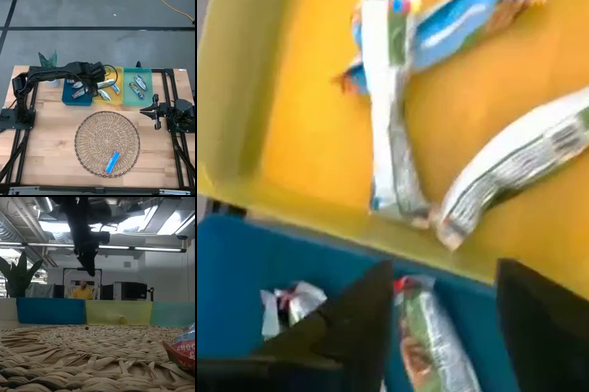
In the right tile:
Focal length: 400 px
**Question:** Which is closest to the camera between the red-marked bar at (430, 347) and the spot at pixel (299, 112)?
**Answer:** red-marked bar at (430, 347)

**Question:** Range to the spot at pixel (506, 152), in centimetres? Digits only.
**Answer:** 21.6

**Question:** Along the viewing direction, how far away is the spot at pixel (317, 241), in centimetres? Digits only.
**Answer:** 21.4

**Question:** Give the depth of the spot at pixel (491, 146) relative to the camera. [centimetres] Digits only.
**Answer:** 21.8

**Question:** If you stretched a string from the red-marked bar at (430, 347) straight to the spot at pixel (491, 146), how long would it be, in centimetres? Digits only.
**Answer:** 11.7

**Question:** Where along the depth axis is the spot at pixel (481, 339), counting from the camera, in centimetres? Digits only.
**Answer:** 24.4

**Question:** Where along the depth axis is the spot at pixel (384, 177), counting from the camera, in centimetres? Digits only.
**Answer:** 23.4

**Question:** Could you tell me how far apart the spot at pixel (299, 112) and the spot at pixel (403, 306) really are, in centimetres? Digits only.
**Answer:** 15.3

